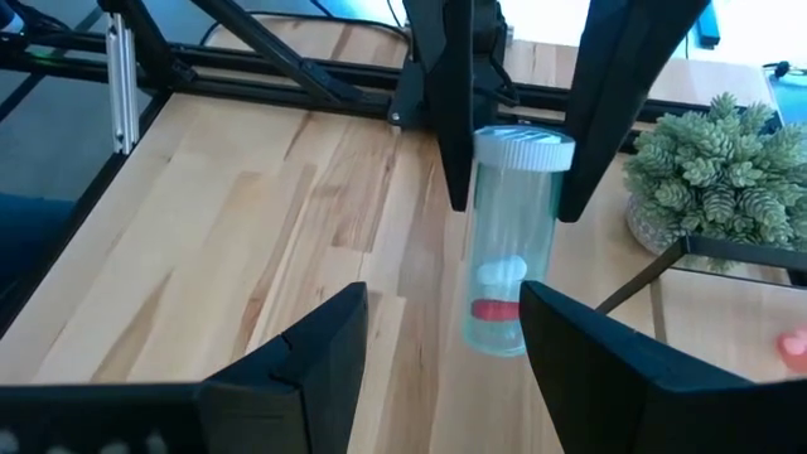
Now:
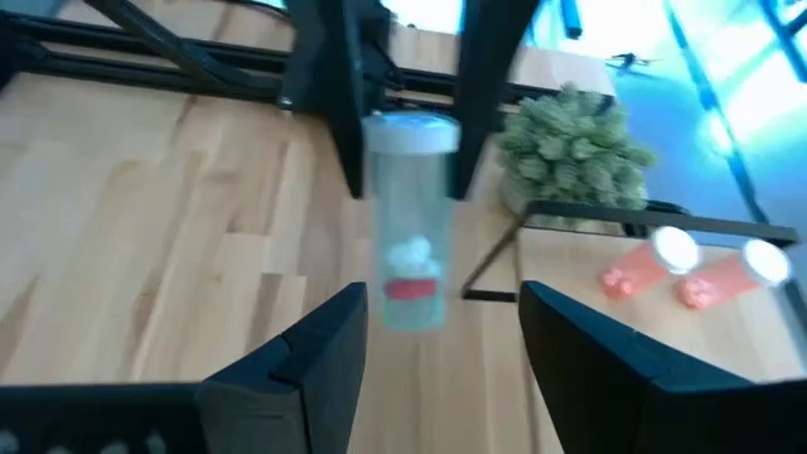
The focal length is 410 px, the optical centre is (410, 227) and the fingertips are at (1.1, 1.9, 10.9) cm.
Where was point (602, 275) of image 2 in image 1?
[781, 338]
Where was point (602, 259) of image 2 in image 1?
[778, 316]
